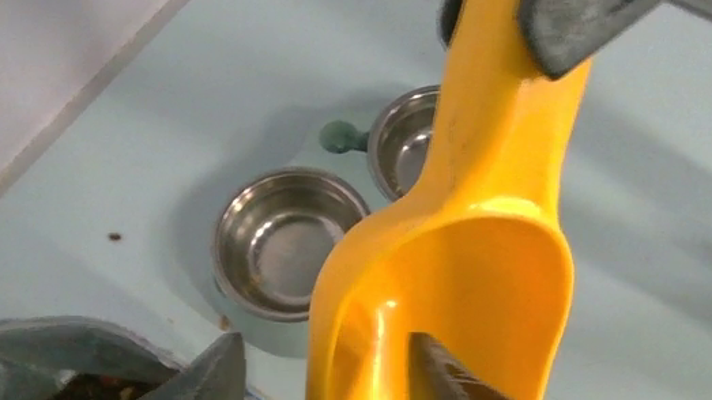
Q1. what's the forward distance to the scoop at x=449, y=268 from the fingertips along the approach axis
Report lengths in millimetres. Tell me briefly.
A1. About 13 millimetres.

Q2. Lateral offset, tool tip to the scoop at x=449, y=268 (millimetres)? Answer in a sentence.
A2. That's 31 millimetres right.

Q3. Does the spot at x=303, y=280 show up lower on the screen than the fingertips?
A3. No.

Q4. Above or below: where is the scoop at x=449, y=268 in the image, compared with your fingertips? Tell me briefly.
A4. In the image, the scoop at x=449, y=268 is above the fingertips.

